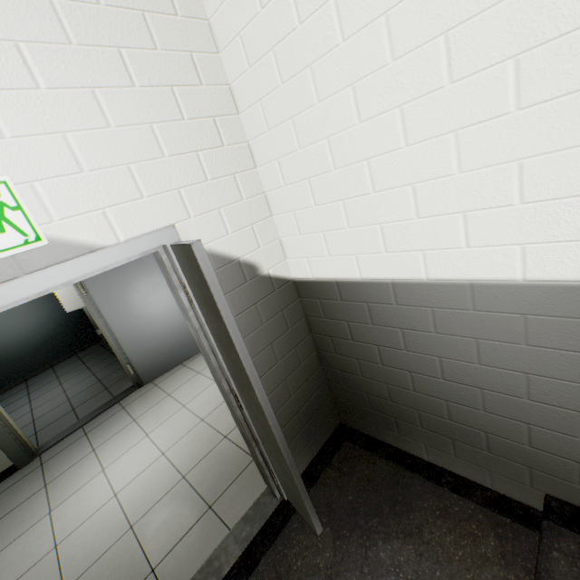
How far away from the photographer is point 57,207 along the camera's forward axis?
4.10 feet

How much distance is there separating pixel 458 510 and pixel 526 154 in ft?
6.78

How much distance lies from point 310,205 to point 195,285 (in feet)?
2.83

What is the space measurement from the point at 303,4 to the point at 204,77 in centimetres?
67

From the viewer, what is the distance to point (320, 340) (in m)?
2.39

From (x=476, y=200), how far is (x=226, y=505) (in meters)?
2.74

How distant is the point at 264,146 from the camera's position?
1.86 meters

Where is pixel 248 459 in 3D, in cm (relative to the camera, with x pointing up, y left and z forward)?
(-158, 38, 269)

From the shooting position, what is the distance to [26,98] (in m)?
1.17

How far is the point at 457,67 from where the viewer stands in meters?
1.08

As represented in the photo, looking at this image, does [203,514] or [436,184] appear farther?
[203,514]

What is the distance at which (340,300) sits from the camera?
6.66 feet

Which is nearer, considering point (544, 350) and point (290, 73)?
point (544, 350)

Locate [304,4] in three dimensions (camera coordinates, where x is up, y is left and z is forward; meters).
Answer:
(1.31, -0.06, 1.33)

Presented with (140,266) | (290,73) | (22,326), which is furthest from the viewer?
(22,326)

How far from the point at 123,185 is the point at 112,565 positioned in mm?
2760

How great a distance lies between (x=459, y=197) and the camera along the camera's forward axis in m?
1.27

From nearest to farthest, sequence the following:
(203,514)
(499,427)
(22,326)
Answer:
(499,427), (203,514), (22,326)

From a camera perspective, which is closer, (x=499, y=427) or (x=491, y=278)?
(x=491, y=278)

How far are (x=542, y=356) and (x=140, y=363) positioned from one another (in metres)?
4.72

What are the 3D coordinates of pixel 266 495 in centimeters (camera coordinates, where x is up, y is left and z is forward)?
(-165, 19, 233)

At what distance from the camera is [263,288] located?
2.05 metres

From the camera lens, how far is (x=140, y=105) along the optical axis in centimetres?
146
